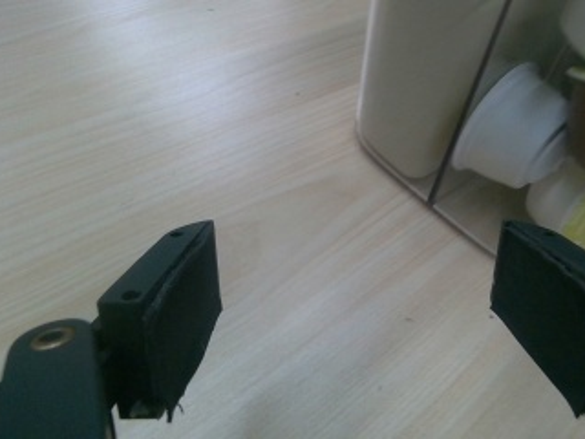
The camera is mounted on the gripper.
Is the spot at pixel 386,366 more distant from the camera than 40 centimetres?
no

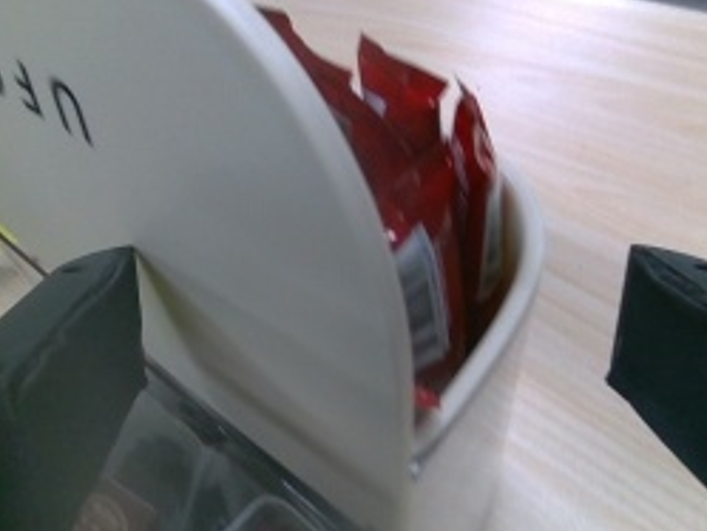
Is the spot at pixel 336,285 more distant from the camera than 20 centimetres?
no

